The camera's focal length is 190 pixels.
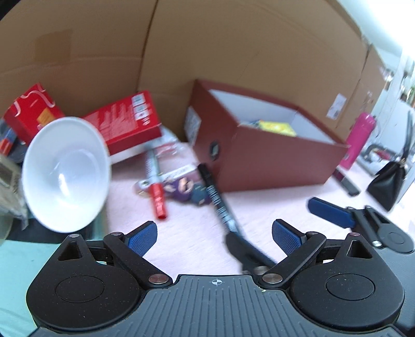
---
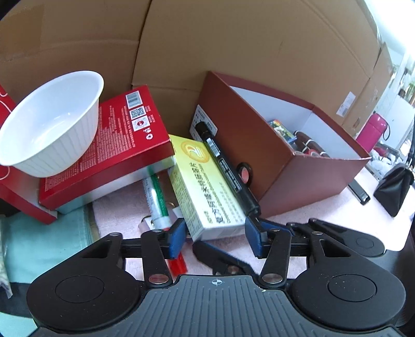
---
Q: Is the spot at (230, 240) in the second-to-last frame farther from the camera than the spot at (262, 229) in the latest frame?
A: yes
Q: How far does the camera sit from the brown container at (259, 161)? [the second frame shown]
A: about 17.7 cm
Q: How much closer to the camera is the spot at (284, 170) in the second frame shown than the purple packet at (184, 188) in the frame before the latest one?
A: 8.3 cm
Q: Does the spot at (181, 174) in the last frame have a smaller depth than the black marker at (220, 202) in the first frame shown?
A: yes
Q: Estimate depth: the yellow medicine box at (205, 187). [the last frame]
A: about 17.6 cm
